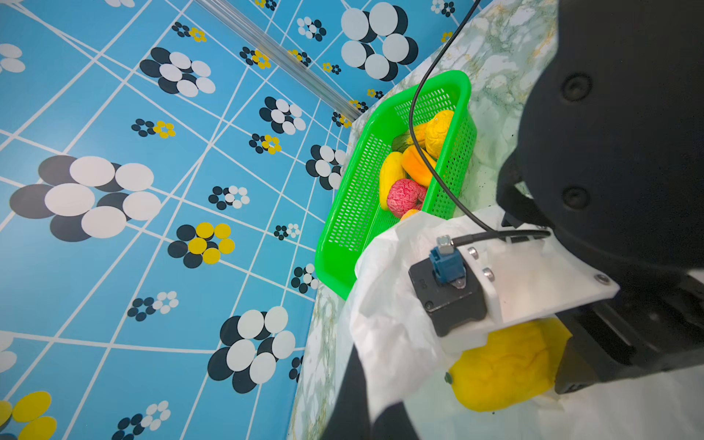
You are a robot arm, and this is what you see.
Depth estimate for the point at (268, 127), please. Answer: About 69.8 cm.
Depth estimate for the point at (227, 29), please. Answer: About 68.8 cm.
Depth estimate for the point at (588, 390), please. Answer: About 21.8 cm.
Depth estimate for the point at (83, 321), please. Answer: About 39.8 cm.
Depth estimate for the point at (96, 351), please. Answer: About 39.9 cm.
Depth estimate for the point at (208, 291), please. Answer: About 51.4 cm.
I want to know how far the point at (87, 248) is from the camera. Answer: About 42.0 cm.
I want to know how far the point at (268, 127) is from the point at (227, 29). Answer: About 27.7 cm.
